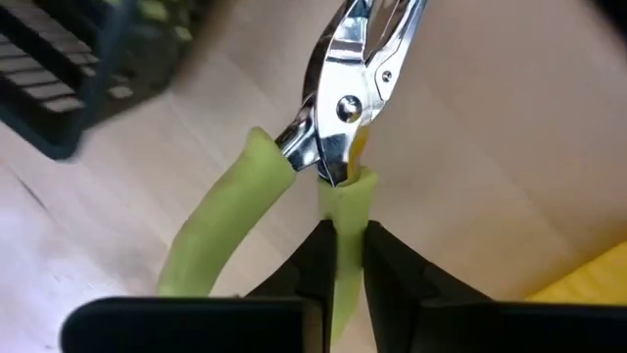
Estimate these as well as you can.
Question: Okay, the point at (143,194) versus the point at (497,118): which one's closer to the camera?
Answer: point at (497,118)

Question: Could you estimate how far the point at (20,146) is from the camera in inches? Number only.
Answer: 6.6

Question: With the point at (489,141) as zero, what's the depth of the point at (107,263) in inches? Number only.
Answer: 2.4

Question: What distance separates the point at (545,15) from the camera in inches? Number only.
Answer: 4.0

Question: How far off is the point at (368,236) from whoever took this picture in inches? Number only.
Answer: 3.6

Question: If you stretched a string from the point at (368,236) straight to the point at (107,263), how long would it be in inches? Number only.
Answer: 6.3

